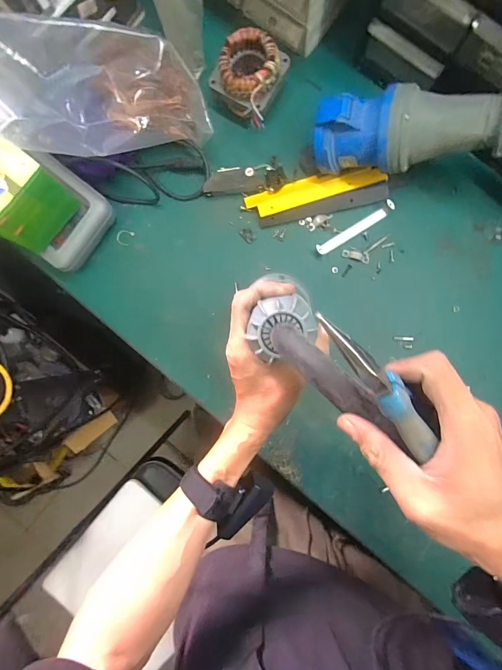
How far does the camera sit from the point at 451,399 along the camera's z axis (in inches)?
7.78

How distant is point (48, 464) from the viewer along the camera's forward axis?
121.6 centimetres

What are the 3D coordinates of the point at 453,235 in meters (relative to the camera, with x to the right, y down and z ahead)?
(0.297, -0.146, 0.501)

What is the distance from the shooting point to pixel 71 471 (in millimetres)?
1300

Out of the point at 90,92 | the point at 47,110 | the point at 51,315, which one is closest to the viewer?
the point at 47,110

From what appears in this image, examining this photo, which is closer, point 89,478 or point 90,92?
point 90,92

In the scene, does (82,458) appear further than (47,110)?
Yes

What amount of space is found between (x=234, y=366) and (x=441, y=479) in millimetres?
183

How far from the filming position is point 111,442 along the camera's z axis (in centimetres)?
128.6

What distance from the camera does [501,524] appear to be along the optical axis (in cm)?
19.4

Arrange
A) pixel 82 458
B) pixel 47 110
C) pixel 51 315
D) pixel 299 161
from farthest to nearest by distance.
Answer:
1. pixel 82 458
2. pixel 51 315
3. pixel 299 161
4. pixel 47 110

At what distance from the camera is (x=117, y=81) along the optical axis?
47.5 centimetres

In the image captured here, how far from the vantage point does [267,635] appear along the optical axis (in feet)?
1.145

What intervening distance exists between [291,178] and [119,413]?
3.509ft

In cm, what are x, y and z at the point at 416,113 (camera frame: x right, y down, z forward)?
(18.7, -25.0, 38.6)

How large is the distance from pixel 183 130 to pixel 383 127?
0.285 meters

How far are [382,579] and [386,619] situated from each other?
0.137 m

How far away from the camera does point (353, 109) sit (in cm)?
41.3

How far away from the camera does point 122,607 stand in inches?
11.25

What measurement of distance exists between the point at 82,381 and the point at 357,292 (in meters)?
0.782

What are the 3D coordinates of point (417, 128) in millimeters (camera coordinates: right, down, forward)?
(190, -234, 388)

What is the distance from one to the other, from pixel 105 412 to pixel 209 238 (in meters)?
0.833

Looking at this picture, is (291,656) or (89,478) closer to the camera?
(291,656)
